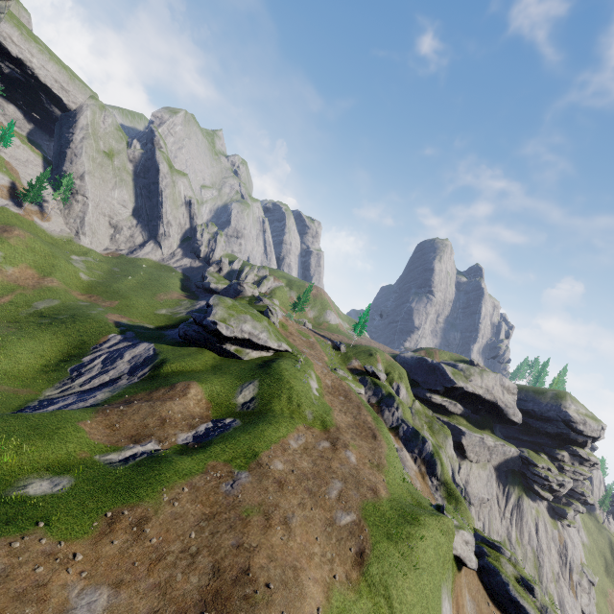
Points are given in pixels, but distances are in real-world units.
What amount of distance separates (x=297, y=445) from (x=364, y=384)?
92.3 feet

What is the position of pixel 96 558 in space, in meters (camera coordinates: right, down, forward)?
(-9.76, 11.68, 14.23)

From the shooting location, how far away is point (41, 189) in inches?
2467

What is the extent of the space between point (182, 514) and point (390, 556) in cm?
1368

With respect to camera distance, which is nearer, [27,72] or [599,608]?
[599,608]

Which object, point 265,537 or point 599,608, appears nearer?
point 265,537

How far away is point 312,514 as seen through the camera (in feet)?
69.1

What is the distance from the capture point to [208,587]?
14.4 m

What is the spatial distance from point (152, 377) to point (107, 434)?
1074 cm

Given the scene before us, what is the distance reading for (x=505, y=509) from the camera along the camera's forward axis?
61281 mm

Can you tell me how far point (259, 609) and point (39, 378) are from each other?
114ft

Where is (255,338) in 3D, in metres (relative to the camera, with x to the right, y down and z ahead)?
(-7.09, 4.31, 42.41)

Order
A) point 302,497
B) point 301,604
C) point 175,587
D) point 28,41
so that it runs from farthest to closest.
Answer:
point 28,41 → point 302,497 → point 301,604 → point 175,587

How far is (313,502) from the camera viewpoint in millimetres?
22047

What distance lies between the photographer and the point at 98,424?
2444 cm

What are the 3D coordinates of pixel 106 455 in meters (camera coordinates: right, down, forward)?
(-14.14, 10.43, 21.59)

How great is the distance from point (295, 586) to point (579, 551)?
8360 centimetres

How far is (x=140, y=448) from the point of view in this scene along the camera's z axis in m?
23.1

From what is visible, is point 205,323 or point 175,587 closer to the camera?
point 175,587

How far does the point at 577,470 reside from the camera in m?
65.9

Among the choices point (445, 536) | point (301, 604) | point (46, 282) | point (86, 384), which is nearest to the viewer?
point (301, 604)

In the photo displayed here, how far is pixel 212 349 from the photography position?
42781 millimetres

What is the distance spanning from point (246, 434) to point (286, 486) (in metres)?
5.86
